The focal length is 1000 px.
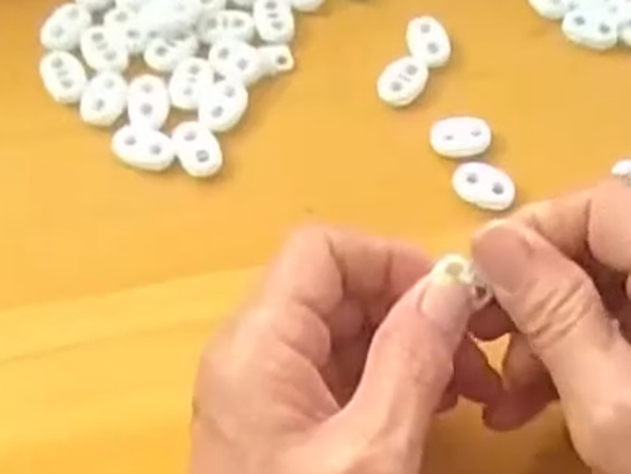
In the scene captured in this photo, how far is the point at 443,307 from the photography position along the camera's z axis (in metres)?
0.271

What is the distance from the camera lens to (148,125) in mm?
373

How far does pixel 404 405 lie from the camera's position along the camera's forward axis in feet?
0.832

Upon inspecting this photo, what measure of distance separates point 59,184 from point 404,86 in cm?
13.3

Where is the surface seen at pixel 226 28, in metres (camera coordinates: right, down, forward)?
(-0.034, -0.081, 0.394)

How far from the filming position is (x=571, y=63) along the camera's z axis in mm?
398

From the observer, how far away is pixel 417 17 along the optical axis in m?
0.402

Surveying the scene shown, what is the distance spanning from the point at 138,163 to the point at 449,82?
0.123 metres

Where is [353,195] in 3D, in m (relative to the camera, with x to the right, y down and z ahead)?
(0.014, -0.015, 0.370)

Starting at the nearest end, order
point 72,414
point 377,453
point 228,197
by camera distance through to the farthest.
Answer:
point 377,453 → point 72,414 → point 228,197

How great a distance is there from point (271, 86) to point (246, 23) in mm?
29

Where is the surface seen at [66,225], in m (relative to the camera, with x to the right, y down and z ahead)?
(-0.087, -0.004, 0.354)

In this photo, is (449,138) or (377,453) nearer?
(377,453)

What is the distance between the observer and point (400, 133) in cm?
38.2

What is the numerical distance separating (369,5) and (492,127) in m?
0.073

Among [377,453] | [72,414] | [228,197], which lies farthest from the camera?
[228,197]

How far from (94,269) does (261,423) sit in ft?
0.403

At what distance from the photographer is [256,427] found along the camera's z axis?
9.86 inches

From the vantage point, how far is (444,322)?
269mm

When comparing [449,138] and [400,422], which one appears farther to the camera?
[449,138]

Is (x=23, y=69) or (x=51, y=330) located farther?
(x=23, y=69)

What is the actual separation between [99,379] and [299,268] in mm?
100

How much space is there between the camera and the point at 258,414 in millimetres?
252
